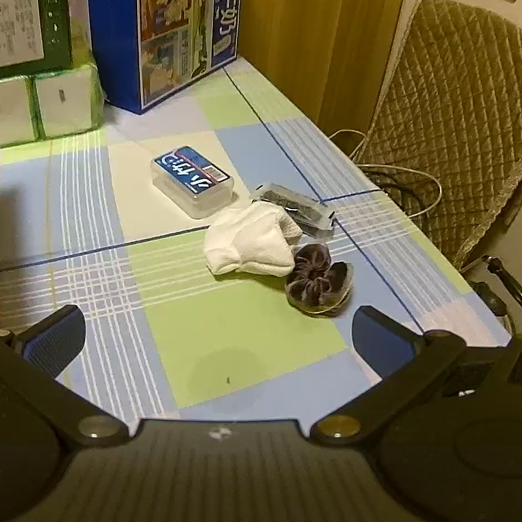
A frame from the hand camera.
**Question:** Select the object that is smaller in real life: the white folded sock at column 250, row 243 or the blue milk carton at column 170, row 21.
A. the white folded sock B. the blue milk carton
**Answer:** A

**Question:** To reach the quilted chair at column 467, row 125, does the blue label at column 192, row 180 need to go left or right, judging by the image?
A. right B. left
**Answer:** A

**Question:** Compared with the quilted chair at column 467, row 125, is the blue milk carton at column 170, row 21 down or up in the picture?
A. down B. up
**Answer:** B

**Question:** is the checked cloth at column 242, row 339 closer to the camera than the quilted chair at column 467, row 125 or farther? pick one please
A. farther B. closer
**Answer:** B

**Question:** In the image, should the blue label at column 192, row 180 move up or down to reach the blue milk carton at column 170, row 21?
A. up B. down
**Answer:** A

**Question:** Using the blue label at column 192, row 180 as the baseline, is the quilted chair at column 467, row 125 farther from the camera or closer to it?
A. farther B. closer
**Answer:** A

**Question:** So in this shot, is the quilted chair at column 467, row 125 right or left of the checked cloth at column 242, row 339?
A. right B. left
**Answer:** A

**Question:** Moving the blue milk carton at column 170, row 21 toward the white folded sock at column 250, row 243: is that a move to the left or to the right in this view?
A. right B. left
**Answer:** A

